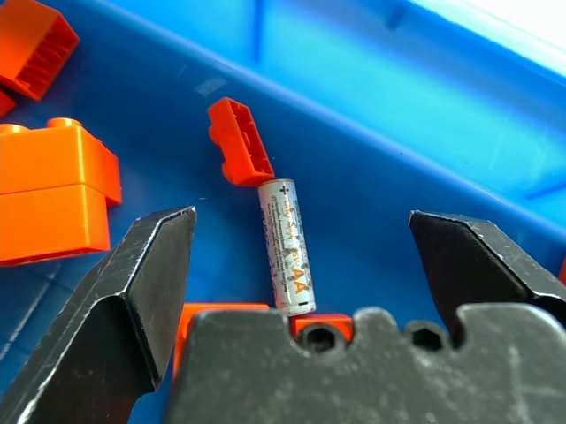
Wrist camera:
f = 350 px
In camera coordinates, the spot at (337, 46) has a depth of 11 centimeters.
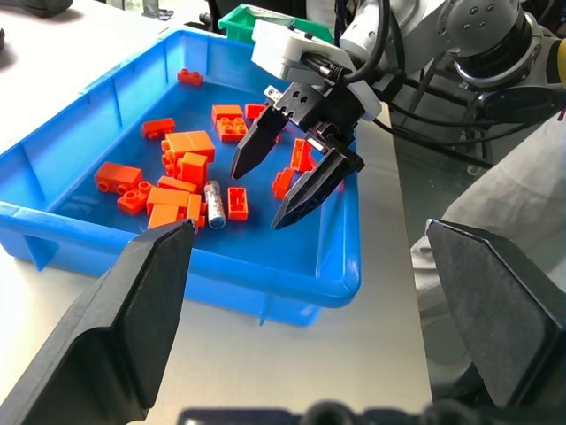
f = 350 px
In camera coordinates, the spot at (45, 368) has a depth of 5 centimeters.
